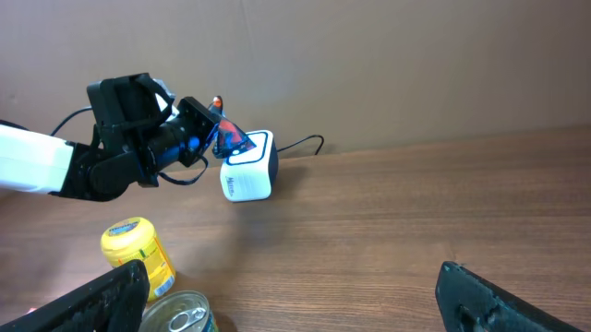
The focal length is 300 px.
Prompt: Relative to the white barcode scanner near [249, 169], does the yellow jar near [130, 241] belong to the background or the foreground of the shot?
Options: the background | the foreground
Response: the foreground

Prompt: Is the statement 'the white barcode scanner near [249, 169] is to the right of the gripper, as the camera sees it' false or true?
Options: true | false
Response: false

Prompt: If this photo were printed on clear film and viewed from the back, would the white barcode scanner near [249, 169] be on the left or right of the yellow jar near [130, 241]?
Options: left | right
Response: left

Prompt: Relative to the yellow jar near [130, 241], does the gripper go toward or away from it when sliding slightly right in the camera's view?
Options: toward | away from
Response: away from

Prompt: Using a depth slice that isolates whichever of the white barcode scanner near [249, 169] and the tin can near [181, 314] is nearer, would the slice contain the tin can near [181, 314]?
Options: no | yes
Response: yes

